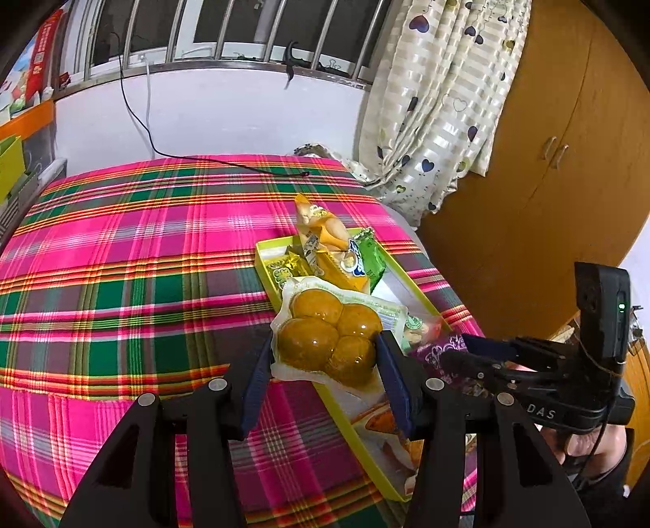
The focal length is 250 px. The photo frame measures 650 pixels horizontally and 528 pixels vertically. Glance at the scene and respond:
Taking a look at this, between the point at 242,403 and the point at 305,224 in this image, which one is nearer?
the point at 242,403

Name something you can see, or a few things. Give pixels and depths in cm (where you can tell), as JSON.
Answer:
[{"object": "pink plaid tablecloth", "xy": [121, 264], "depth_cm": 22.7}, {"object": "wooden wardrobe", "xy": [548, 162]}, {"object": "purple packet", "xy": [439, 349], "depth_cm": 18.9}, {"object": "long yellow-rimmed snack box", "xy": [267, 276], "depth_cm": 23.8}, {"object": "black cable", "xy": [228, 163]}]

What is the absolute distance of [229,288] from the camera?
253 mm

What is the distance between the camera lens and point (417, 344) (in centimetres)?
20.7

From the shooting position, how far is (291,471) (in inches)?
5.77

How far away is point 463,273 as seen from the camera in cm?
93.6

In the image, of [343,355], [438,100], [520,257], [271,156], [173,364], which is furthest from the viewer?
[520,257]

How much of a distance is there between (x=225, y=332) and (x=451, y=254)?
1012 millimetres

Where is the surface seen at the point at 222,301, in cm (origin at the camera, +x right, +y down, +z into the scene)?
(-10.2, 2.9, 23.9)

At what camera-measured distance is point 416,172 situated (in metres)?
0.803

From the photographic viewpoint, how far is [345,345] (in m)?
0.112

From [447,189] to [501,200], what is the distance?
0.237 metres

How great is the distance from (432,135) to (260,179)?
2.039ft

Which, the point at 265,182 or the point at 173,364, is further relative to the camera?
the point at 265,182

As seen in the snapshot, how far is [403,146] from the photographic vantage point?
71.3 cm

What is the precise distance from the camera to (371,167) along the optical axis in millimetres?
771

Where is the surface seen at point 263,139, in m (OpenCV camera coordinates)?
(-0.180, -0.406, 0.669)

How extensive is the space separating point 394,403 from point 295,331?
0.181 ft
